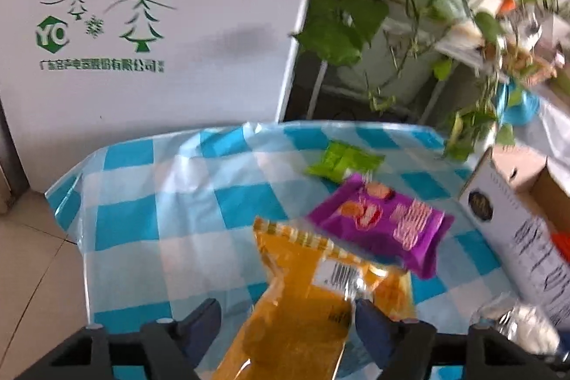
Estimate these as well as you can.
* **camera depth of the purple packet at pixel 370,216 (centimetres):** 27
